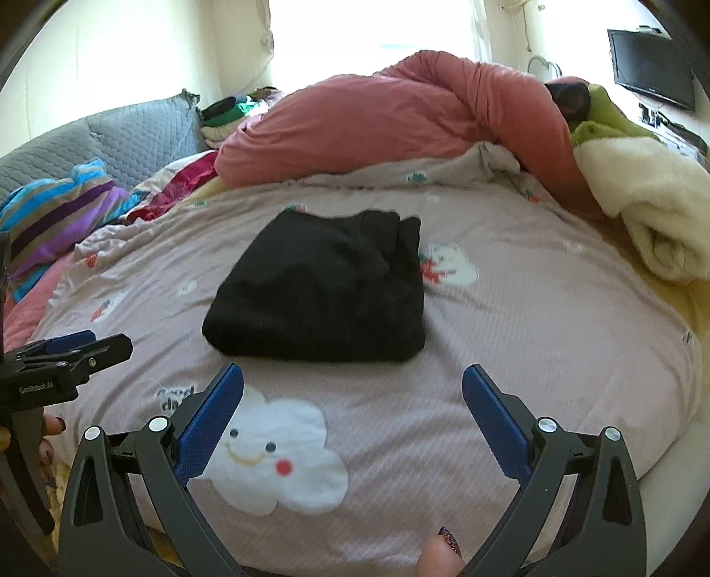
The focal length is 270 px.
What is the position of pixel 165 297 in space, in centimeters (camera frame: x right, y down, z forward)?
(-29.0, 0.8, 34.9)

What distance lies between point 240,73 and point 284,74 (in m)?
0.501

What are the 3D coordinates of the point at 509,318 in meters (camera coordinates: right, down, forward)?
(0.152, 0.026, 0.234)

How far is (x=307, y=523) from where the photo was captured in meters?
0.125

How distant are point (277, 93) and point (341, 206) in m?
2.280

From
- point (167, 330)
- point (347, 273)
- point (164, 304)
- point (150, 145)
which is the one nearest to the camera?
point (347, 273)

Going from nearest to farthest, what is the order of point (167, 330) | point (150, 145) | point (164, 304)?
point (167, 330) → point (164, 304) → point (150, 145)

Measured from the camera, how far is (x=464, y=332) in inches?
9.02

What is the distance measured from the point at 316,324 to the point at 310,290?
3.2 cm

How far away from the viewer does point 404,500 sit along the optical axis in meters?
0.130

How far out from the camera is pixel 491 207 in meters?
0.425

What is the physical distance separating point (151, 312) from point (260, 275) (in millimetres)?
224

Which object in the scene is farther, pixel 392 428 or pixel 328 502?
pixel 392 428

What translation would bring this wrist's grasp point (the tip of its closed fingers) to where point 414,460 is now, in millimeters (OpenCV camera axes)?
(39, 72, 19)

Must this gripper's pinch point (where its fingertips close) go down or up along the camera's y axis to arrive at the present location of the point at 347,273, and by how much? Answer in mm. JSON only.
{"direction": "up", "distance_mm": 53}

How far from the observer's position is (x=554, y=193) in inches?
16.54

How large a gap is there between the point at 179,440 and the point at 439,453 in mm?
154

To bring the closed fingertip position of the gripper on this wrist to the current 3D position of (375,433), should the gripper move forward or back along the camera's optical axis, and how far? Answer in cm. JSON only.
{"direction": "forward", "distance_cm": 3.7}

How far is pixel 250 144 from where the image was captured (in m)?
0.596

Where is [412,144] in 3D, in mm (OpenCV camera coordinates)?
(126, -314, 513)

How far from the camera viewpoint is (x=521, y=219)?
0.377 meters

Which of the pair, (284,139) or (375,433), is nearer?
(375,433)

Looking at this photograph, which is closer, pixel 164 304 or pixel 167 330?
pixel 167 330

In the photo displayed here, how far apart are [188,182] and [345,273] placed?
95.9 centimetres

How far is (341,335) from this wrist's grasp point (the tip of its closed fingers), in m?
0.086

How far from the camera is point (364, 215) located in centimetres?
34.1

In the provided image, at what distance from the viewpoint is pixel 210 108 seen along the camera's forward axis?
1.494 metres
